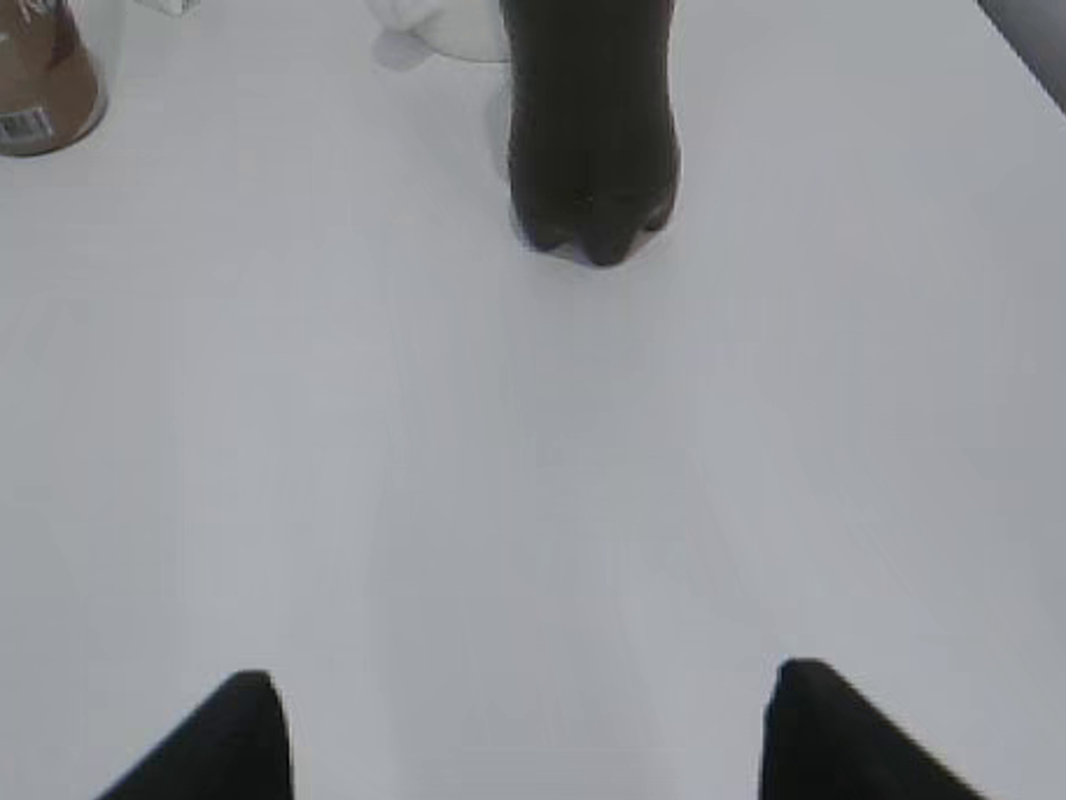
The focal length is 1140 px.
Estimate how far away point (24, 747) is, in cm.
30.3
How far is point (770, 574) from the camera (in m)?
0.315
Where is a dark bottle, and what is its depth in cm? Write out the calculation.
Location: (588, 120)
Edge pixels: (510, 136), (676, 128)
Span in the image = sqrt((676 - 510)^2 + (136 - 128)^2) = 166 px
True span ≈ 5.2 cm
Distance from the camera = focal length * true span / span in the image = 1140 * 5.2 / 166 = 35.7 cm
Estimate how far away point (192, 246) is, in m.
0.413
